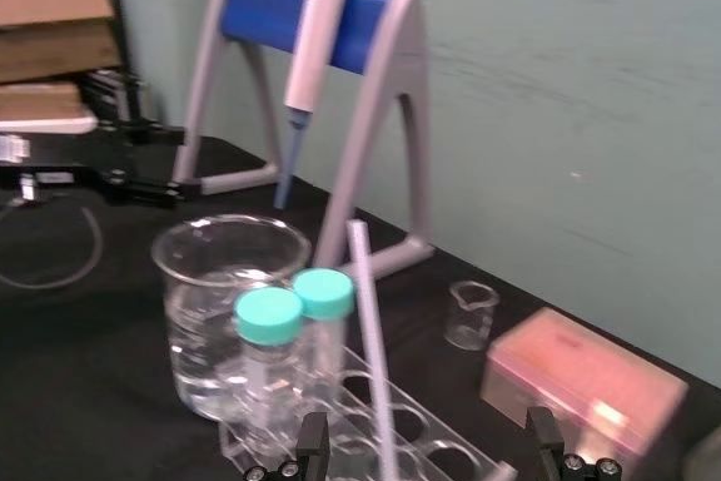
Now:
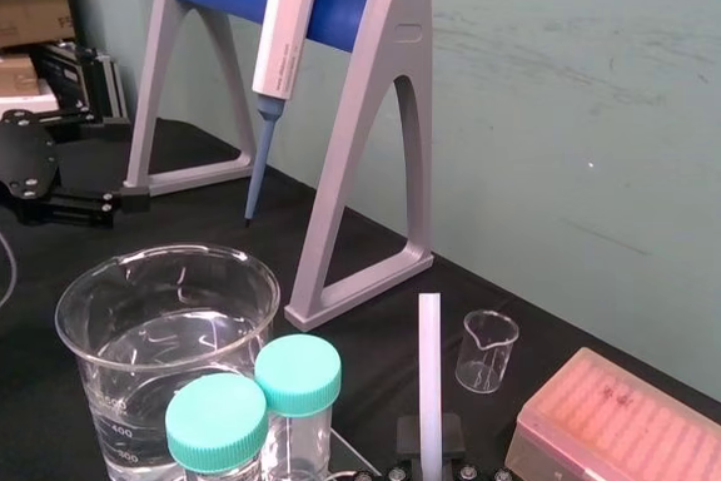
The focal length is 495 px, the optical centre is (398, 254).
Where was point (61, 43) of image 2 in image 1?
[102, 71]
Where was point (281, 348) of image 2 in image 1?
[311, 275]
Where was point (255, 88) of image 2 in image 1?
[288, 103]
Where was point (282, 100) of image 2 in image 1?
[308, 113]
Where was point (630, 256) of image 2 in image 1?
[611, 255]
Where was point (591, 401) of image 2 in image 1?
[550, 343]
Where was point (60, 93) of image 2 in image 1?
[99, 115]
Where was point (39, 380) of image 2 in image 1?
[116, 327]
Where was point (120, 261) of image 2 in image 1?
[193, 225]
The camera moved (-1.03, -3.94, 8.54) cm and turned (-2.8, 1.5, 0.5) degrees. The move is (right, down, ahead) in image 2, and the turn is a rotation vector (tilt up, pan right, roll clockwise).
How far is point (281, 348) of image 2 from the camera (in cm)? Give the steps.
Match in image 1: (311, 275)
Lens distortion: small
Without the rotation = (311, 275) rotated by (2.8, -1.5, -0.5) degrees = (298, 252)
Parallax in y = 252 - 348 = -96 px
Pixels from centre = 252 - 254 = -2 px
Depth = (focal length · move down - pixels from centre · move ahead) / parallax = (495 · (-3.94) - (-2) · 8.54) / (-96) = (-1950.3 - (-17.08)) / (-96) = -1933.22 / (-96) = 20.1 cm
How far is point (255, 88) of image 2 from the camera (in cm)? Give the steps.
Match in image 1: (288, 103)
Lens distortion: small
Without the rotation = (288, 103) rotated by (2.8, -1.5, -0.5) degrees = (271, 76)
Parallax in x = 271 - 255 = 16 px
Pixels from centre = 271 - 398 = -127 px
Depth = (focal length · move right - pixels from centre · move ahead) / parallax = (495 · (-1.03) - (-127) · 8.54) / 16 = (-509.85 - (-1084.58)) / 16 = 574.73 / 16 = 35.9 cm
